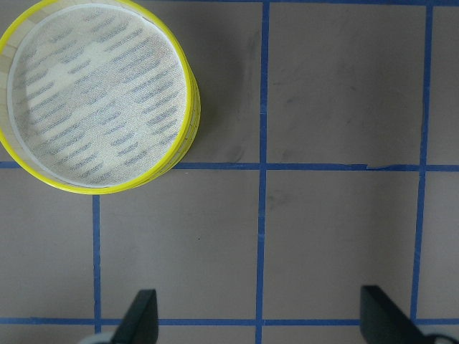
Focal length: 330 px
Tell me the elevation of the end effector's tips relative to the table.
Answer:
328 mm
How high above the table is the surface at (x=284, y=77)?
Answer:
0 mm
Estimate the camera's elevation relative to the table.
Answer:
482 mm
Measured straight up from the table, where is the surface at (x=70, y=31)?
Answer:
88 mm
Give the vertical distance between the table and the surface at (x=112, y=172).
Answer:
88 mm
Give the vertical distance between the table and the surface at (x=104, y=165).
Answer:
88 mm
